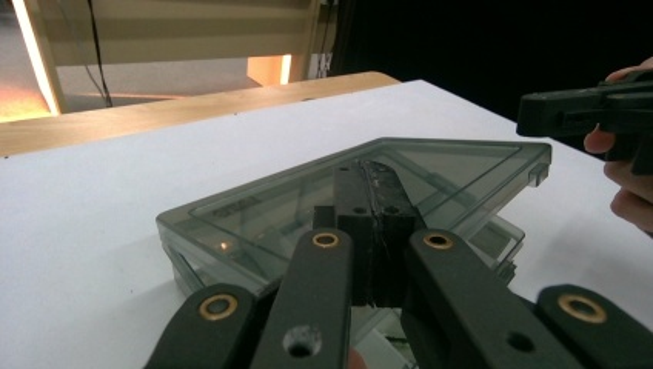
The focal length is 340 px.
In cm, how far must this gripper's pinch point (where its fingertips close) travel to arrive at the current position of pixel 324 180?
12.0

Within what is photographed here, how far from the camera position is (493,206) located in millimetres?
164

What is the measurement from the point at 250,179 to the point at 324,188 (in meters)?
0.093

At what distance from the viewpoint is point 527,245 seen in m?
0.290

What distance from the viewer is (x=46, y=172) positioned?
25.1 centimetres

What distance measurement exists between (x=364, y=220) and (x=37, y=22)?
1527 millimetres

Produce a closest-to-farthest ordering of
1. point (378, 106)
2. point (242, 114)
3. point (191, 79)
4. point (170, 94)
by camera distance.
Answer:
1. point (242, 114)
2. point (378, 106)
3. point (170, 94)
4. point (191, 79)

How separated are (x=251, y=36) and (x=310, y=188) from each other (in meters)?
1.599

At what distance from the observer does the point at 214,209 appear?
0.191 m

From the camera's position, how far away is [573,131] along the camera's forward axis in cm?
19.4

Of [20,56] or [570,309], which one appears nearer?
[570,309]

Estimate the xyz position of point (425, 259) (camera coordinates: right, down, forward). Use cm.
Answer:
(2.0, 1.5, 6.8)

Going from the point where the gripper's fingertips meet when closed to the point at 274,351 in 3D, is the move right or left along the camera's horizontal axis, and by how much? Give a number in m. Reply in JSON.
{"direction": "left", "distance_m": 0.017}

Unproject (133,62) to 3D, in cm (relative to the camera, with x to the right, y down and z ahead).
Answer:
(-77.9, -49.5, 133.9)

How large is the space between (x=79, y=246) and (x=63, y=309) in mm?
45

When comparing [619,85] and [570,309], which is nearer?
[570,309]

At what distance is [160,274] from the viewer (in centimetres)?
20.0

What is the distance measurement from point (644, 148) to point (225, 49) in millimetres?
1636

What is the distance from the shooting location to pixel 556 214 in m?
0.339

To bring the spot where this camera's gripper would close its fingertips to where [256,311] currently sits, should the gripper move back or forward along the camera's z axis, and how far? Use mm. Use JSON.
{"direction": "back", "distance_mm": 54}

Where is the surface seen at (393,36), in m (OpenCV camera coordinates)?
(0.274, -0.608, 1.361)

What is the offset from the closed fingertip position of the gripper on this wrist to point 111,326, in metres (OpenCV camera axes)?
(-0.121, 0.066, 0.058)

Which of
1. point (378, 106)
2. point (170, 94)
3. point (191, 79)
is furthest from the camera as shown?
point (191, 79)

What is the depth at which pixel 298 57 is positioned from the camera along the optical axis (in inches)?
74.44

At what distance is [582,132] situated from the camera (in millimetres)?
194

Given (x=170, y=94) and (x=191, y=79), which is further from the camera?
(x=191, y=79)

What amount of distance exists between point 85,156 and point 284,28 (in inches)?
63.52
